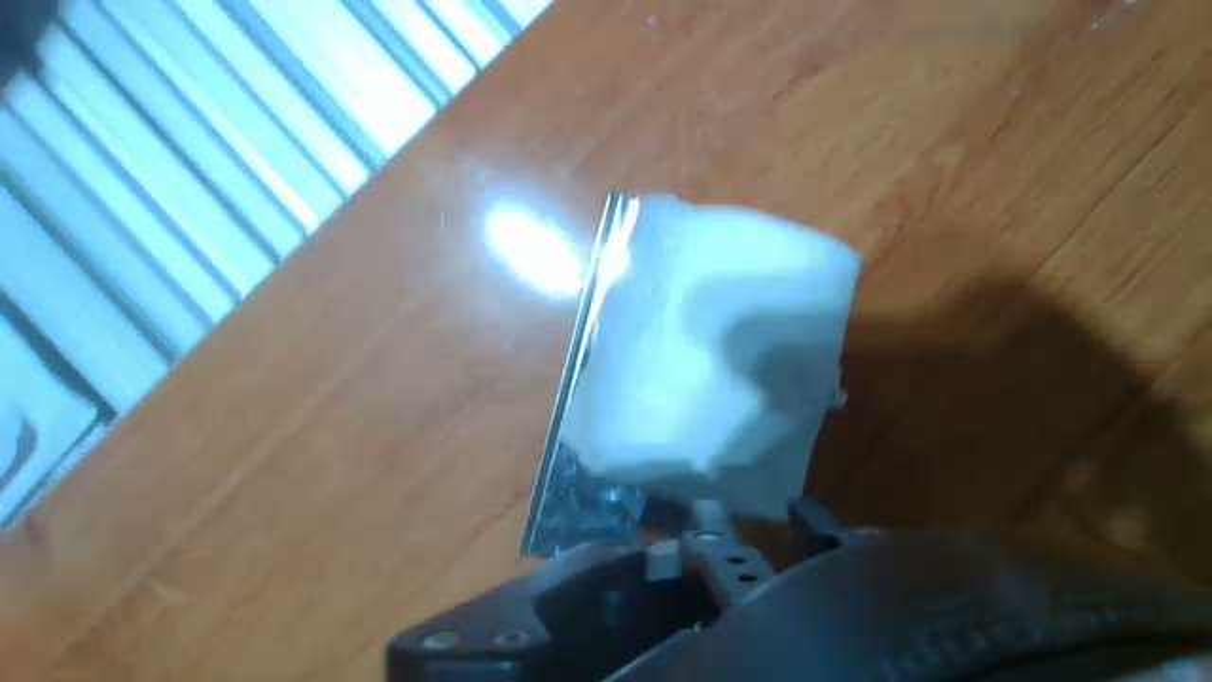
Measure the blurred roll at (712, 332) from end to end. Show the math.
Actual span ~ 11.0 cm
Edge pixels: (673, 497), (743, 208)
Span in the image = sqrt((743 - 673)**2 + (497 - 208)**2) = 297 px
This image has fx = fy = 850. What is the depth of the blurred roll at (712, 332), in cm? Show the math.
Depth = focal length * actual span / span in the image = 850 * 11.0 / 297 = 31.5 cm
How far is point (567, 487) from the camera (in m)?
0.43
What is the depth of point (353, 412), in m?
0.43
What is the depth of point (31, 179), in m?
0.42
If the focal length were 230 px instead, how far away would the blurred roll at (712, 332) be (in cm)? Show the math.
Depth = focal length * actual span / span in the image = 230 * 11.0 / 297 = 8.5 cm
